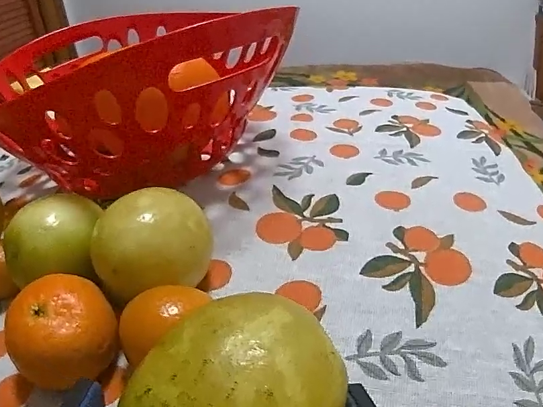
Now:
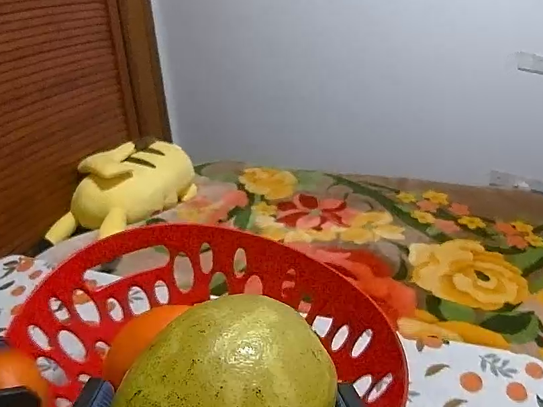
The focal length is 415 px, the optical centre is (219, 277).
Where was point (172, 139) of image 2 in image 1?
hidden
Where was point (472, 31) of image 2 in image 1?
out of view
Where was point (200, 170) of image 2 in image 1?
hidden
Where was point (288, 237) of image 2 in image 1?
hidden
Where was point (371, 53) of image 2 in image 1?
out of view
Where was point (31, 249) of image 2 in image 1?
out of view
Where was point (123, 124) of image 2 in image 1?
hidden
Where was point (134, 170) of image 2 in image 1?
hidden
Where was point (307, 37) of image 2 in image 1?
out of view
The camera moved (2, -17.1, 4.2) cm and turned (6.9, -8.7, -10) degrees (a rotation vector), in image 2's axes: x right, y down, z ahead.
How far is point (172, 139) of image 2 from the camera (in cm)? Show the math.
Same point in image 1: hidden, so can't triangulate
Depth ≈ 236.5 cm
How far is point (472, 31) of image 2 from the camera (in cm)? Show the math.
Same point in image 1: out of view, so can't triangulate
Depth ≈ 134.7 cm
